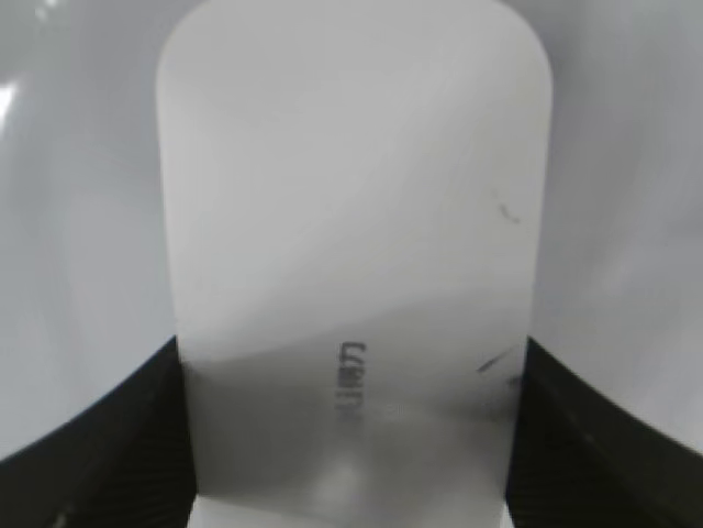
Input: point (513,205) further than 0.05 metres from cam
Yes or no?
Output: Yes
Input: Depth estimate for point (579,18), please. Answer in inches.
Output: 5.1 inches
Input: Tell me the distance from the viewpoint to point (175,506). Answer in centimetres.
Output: 9.4 centimetres
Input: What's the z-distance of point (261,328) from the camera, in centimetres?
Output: 9.3 centimetres
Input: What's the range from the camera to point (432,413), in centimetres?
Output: 9.6 centimetres
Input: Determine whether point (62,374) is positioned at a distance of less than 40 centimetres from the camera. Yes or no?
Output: Yes
